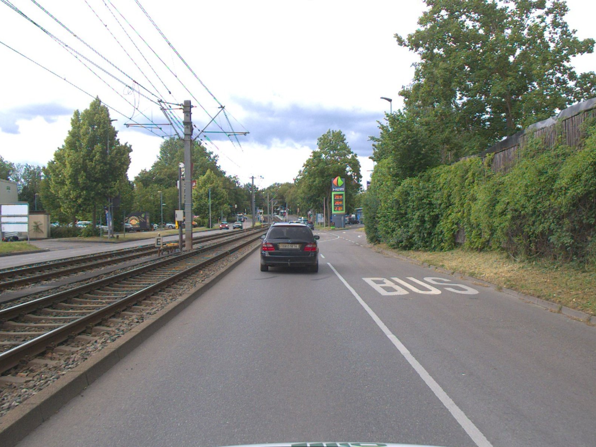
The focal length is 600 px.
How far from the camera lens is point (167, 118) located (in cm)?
3203

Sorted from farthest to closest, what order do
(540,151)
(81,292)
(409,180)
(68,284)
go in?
(409,180) → (540,151) → (68,284) → (81,292)

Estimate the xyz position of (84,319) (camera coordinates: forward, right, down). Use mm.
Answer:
(9525, -3354, 1444)

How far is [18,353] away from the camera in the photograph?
612 centimetres

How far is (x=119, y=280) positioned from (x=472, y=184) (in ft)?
40.4

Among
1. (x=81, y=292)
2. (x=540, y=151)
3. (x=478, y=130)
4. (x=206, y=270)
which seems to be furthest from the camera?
(x=478, y=130)

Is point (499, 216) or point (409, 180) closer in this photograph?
point (499, 216)

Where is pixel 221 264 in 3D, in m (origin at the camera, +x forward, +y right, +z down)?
(20.70, -2.64, 1.33)

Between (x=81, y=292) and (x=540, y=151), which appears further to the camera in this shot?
(x=540, y=151)

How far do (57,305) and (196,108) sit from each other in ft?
72.4

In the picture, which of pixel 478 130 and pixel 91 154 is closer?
pixel 478 130

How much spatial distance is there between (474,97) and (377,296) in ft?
66.5

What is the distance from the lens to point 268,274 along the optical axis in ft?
58.3

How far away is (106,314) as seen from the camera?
30.2 ft

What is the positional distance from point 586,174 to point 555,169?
1.60 m

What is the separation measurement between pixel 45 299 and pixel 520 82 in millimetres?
23849

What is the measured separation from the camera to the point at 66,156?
52882 millimetres

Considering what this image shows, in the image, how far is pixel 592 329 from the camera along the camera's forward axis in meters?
8.70

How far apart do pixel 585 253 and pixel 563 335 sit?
532 cm

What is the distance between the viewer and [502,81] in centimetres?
2472

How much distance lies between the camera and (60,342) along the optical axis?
24.0 feet

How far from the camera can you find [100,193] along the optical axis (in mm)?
53121

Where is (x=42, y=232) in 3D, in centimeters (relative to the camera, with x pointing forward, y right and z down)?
(5692, -2399, 85)
